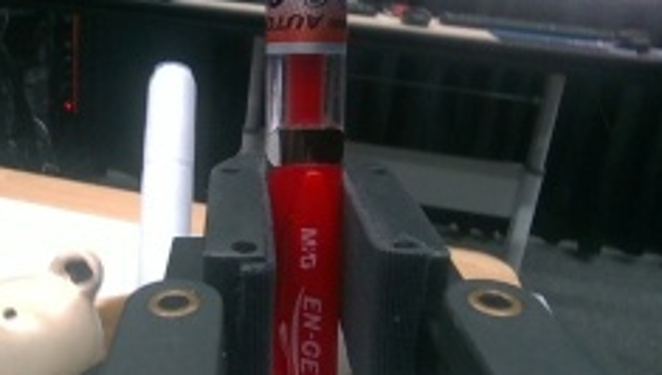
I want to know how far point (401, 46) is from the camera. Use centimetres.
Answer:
111.4 cm
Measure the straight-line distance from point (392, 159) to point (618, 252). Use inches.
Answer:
37.9 in
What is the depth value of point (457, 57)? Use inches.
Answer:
43.4 in
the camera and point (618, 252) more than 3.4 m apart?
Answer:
no
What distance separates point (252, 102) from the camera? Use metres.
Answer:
1.672 m
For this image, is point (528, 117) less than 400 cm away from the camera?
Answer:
yes
